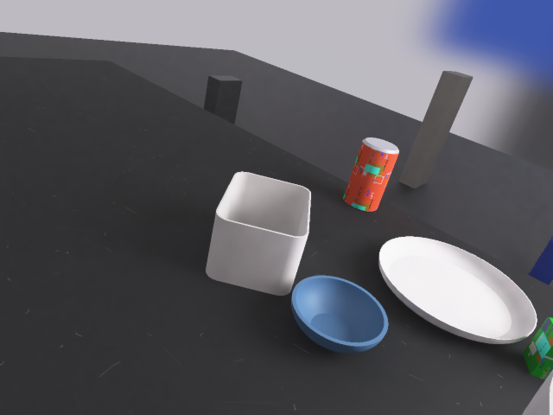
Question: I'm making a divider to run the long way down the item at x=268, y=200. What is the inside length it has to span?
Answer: 0.14 m

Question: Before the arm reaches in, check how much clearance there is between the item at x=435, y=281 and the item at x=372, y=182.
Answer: 0.12 m

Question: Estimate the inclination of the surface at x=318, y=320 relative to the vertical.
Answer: 89 degrees

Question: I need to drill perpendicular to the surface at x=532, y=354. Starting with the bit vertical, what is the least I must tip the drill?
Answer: 90 degrees

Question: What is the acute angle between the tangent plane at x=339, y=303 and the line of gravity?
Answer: 49 degrees

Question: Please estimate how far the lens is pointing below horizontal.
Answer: 27 degrees

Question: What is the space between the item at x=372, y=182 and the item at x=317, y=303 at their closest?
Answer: 0.27 m

